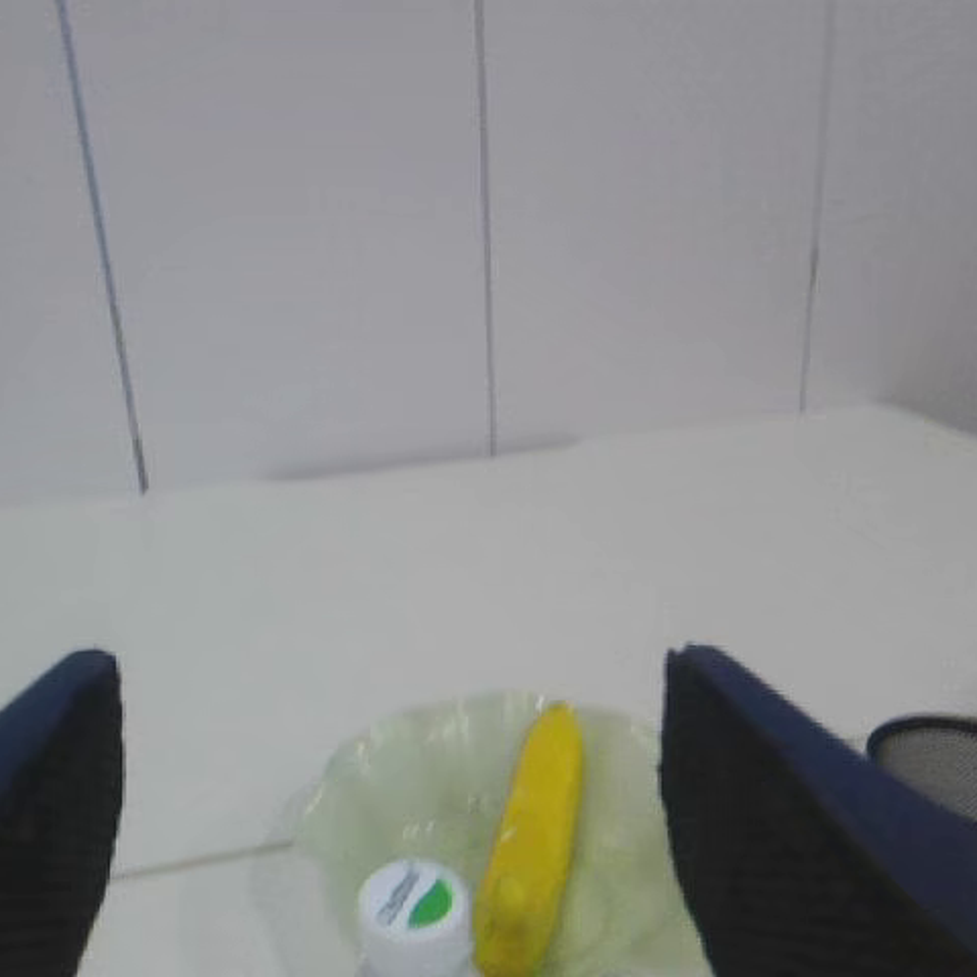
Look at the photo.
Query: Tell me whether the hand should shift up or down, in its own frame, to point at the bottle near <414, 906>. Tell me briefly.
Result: Move down.
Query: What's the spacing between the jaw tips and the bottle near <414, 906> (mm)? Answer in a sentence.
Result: From the end effector fingertips to the bottle near <414, 906> it is 189mm.
